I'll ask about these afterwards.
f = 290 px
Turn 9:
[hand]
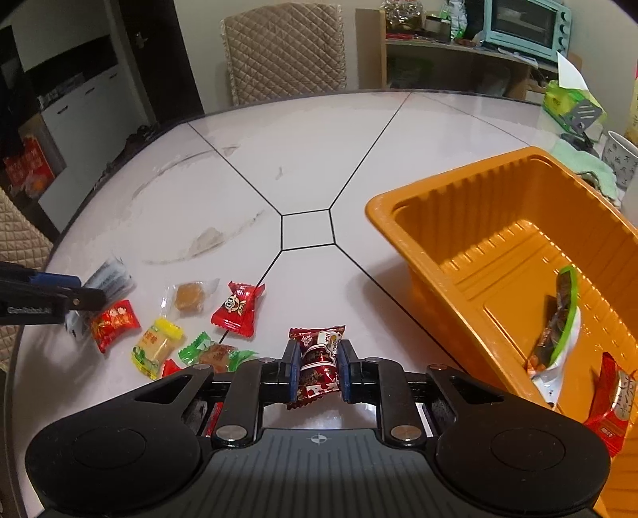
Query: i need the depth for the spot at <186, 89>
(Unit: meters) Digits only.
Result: 2.259
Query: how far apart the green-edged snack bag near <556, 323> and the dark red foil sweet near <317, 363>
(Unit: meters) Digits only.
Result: 0.158
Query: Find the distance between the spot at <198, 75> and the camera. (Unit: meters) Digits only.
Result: 1.053
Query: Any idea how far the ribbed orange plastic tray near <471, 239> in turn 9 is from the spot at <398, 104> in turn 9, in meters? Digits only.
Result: 0.336
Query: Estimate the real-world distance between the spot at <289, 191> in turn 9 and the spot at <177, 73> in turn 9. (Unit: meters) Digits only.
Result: 2.883
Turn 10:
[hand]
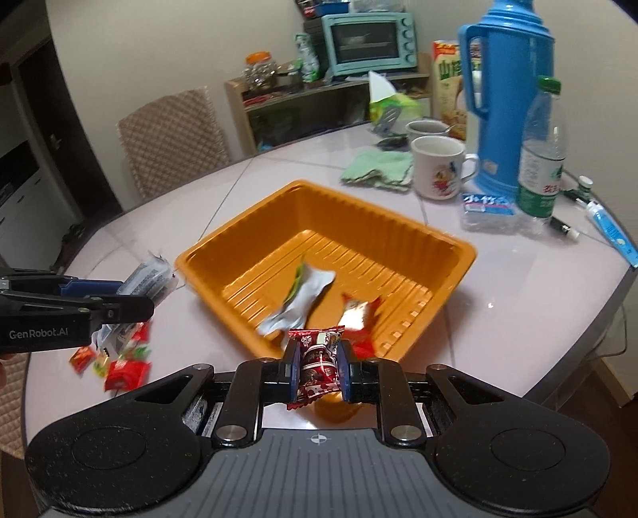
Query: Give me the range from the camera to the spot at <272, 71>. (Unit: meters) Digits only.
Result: 1.063
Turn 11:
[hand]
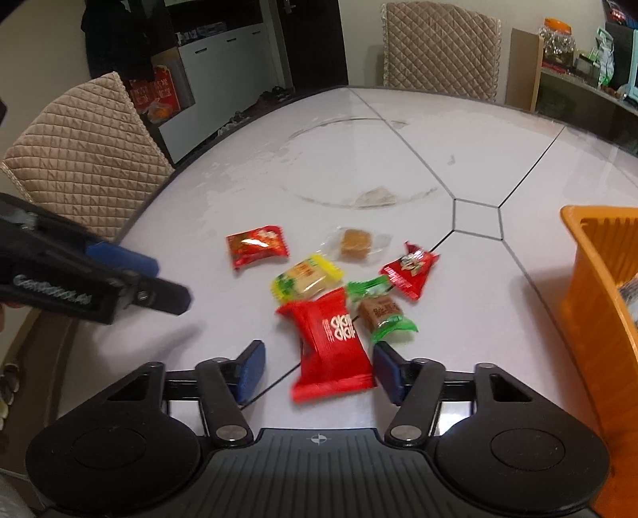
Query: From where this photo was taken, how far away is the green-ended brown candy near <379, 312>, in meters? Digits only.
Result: 0.169
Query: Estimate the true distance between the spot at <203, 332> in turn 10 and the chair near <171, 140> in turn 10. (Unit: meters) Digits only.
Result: 1.085
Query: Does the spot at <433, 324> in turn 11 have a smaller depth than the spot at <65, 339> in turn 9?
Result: yep
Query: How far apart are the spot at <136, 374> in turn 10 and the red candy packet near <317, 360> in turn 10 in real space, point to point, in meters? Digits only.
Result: 0.275
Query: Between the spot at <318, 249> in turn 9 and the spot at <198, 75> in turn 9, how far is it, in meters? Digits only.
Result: 1.315
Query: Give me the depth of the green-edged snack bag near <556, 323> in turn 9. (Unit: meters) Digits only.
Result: 0.148
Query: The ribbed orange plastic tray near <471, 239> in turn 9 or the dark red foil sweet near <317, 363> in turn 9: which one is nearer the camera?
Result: dark red foil sweet
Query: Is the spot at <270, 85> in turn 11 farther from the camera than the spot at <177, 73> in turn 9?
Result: yep
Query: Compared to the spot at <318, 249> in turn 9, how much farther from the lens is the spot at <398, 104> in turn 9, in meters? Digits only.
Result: 0.187
